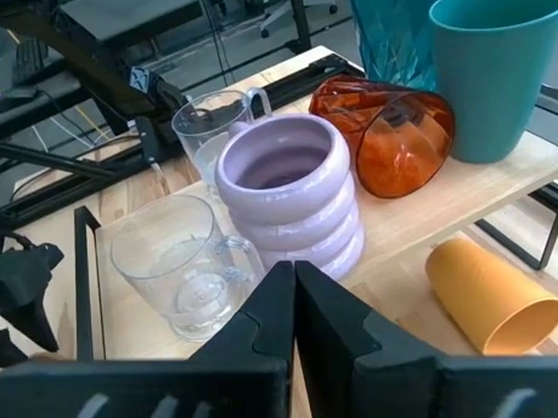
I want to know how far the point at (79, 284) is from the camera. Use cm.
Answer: That's 31.8 cm.
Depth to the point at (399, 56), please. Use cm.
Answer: The depth is 37.5 cm.
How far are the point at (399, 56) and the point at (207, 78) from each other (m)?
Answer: About 2.850 m apart.
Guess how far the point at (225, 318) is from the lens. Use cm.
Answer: 29.9 cm.
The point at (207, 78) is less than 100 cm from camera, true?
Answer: No.
